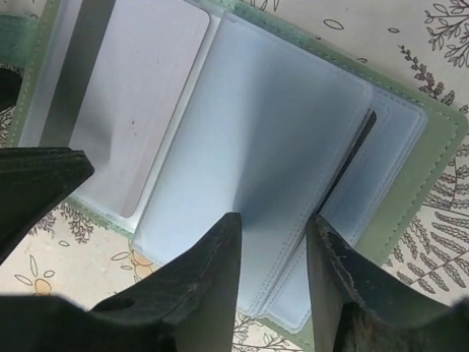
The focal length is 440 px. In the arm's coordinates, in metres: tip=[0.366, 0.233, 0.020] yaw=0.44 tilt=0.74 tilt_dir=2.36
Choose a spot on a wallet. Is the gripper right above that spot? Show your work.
Wallet: pixel (224, 117)
Going straight down, the gripper lands at: (278, 219)
Error right in the picture ~ -0.019 m
Error up in the picture ~ 0.035 m
Picture right, in the arm's axes = (cos(yaw), sin(yaw)) = (cos(0.44), sin(0.44)) = (0.905, 0.426)
Picture up, in the arm's axes = (-sin(yaw), cos(yaw)) = (-0.426, 0.905)
Move = error right * picture right + error up * picture up = -0.019 * (0.905, 0.426) + 0.035 * (-0.426, 0.905) = (-0.032, 0.024) m
New position = tip + move = (0.366, 0.233) + (-0.032, 0.024) = (0.334, 0.257) m
Length of the move = sqrt((-0.032)**2 + 0.024**2) = 0.040 m
Lined up (within 0.02 m)? 0.040 >= 0.02, so no
